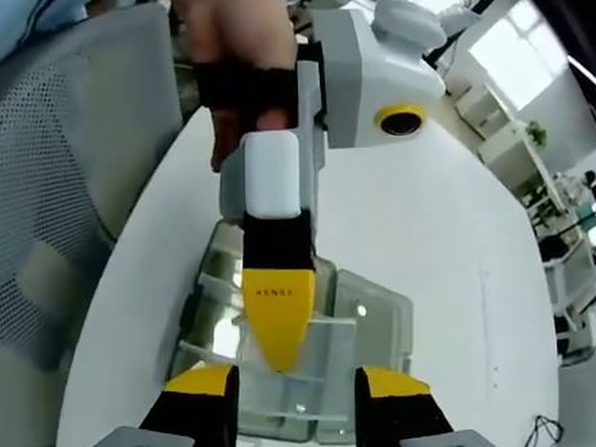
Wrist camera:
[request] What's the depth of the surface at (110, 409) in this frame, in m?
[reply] 0.150
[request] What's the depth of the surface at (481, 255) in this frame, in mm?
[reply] 516
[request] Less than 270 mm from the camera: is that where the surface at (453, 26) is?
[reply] No
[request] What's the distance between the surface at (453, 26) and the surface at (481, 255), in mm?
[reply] 617
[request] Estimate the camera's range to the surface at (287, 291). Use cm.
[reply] 10.6
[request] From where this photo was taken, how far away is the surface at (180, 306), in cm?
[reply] 22.2
